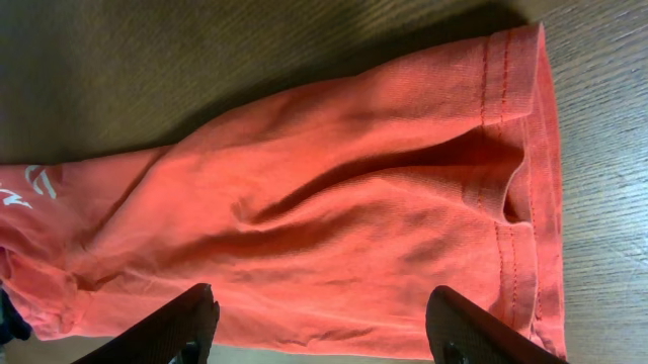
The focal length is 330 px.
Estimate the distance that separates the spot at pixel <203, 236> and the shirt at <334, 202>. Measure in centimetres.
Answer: approximately 11.7 cm
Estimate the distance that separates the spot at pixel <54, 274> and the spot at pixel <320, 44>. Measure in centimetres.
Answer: approximately 42.5 cm
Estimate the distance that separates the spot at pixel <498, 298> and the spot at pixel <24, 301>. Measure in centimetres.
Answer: approximately 58.7 cm
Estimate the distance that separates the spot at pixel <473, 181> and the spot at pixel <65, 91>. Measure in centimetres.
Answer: approximately 27.8 cm
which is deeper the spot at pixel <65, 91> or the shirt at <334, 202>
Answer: the spot at pixel <65, 91>
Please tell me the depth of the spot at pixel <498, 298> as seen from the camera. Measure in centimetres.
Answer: approximately 16.2 cm
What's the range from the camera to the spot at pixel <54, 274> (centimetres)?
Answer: approximately 38.1 cm
